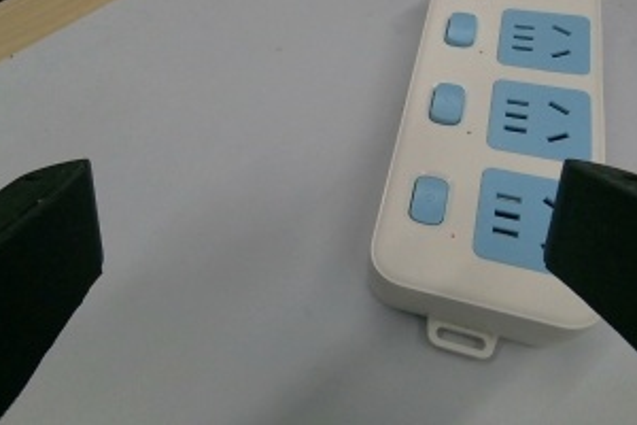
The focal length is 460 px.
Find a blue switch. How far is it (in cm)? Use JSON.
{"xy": [429, 188], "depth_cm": 16.0}
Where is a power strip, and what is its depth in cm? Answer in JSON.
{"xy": [504, 98], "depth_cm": 17.7}
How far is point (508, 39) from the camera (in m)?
0.19
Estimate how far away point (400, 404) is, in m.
0.15
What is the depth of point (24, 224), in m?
0.07
